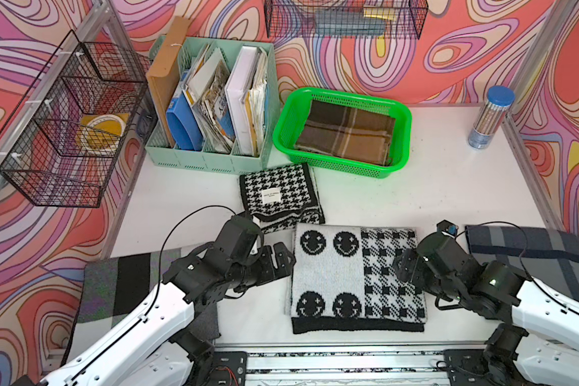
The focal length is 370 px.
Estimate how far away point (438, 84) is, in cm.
120.3
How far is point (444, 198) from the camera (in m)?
1.01
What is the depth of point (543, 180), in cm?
109.3
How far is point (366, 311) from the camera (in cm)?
78.4
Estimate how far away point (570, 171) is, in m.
0.97
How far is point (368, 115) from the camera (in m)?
1.12
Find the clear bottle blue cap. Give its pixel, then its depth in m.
(500, 98), 0.981 m
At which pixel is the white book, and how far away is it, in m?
(246, 85), 0.906 m
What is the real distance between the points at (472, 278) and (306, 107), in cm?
68.9
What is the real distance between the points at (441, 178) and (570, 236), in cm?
34.2
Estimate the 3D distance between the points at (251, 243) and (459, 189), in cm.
64.6
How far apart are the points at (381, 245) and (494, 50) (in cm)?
68.4
